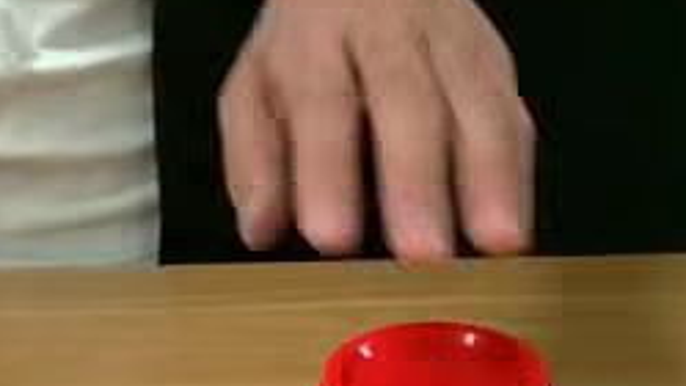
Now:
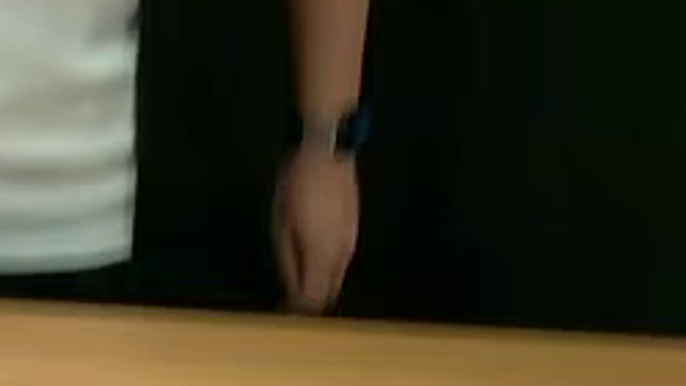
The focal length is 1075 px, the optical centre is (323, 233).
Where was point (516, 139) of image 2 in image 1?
[616, 118]
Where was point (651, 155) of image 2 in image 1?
out of view
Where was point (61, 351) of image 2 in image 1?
[153, 293]
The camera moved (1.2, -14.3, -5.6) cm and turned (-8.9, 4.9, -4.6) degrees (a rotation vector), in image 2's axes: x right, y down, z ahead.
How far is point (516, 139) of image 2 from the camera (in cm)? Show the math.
In image 1: (616, 118)
Lens distortion: small
Corrected for the turn = (616, 118) rotated by (8.9, -4.9, 4.6) degrees = (541, -30)
Shift in y = -30 - 139 = -169 px
Pixels from centre = -30 - 233 = -263 px
Depth = (focal length * move down - pixels from centre * move ahead) / shift = (1075 * (-14.3) - (-263) * (-5.6)) / (-169) = (-15372.5 - 1472.8) / (-169) = -16845.3 / (-169) = 99.7 cm
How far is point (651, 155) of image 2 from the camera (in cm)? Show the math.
In image 1: out of view, so can't triangulate
Depth ~ 102.6 cm
